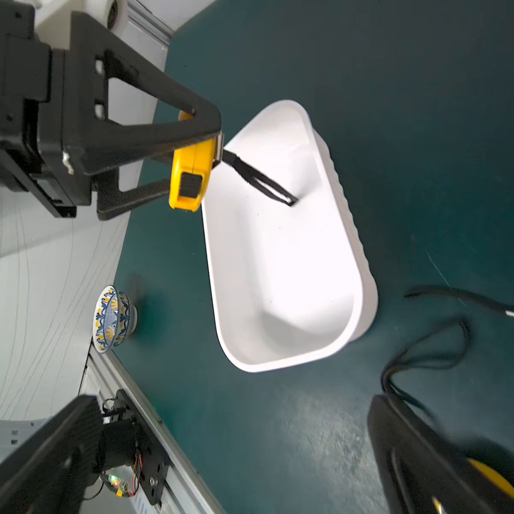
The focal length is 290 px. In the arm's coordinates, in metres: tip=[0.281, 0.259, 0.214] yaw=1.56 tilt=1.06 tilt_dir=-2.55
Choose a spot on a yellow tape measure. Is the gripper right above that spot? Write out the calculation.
Yellow tape measure: pixel (189, 173)
Going straight down, the gripper lands at: (415, 386)
Gap right in the picture ~ -0.047 m
Gap up in the picture ~ 0.114 m
Picture right, in the arm's axes = (cos(yaw), sin(yaw)) = (cos(1.56), sin(1.56)) = (0.011, 1.000)
Picture up, in the arm's axes = (-sin(yaw), cos(yaw)) = (-1.000, 0.011)
Move = gap right * picture right + gap up * picture up = -0.047 * (0.011, 1.000) + 0.114 * (-1.000, 0.011) = (-0.115, -0.046) m
Target = tip + move = (0.281, 0.259) + (-0.115, -0.046) = (0.166, 0.213) m
Distance to move = sqrt((-0.115)**2 + (-0.046)**2) = 0.124 m
Lined up (within 0.02 m)? 0.124 >= 0.02, so no
